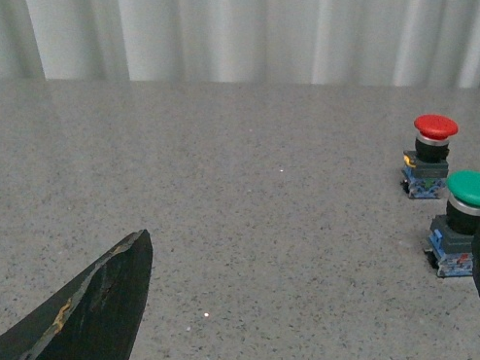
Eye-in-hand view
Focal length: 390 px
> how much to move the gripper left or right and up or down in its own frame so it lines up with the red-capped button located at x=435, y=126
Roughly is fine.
right: 14 cm and down: 8 cm
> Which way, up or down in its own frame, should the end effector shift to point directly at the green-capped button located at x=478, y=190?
down
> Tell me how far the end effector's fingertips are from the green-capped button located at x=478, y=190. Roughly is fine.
20 cm
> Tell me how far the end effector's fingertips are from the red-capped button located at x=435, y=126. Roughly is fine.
28 cm
